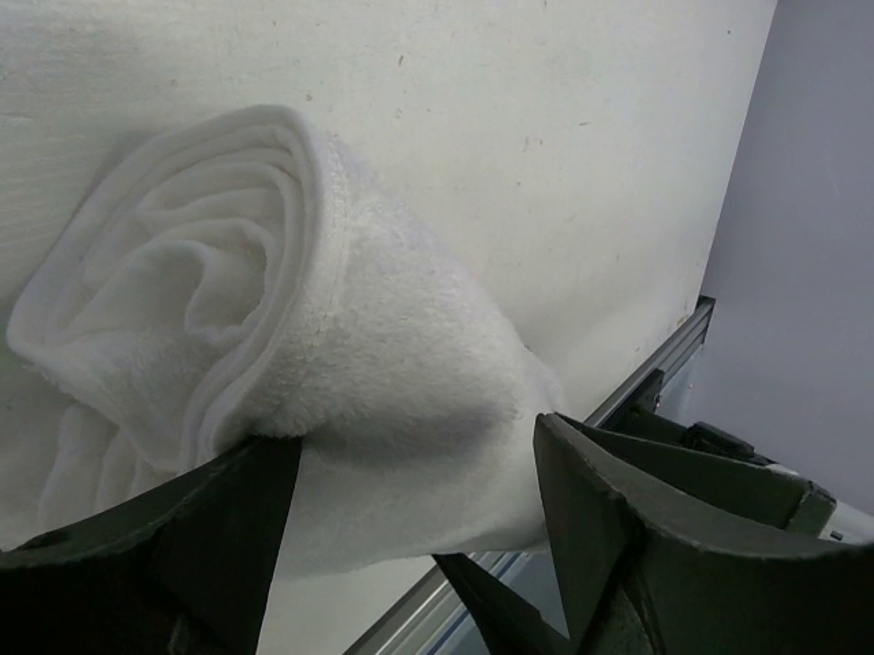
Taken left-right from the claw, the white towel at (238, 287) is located four centimetres to the left.
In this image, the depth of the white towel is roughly twelve centimetres.
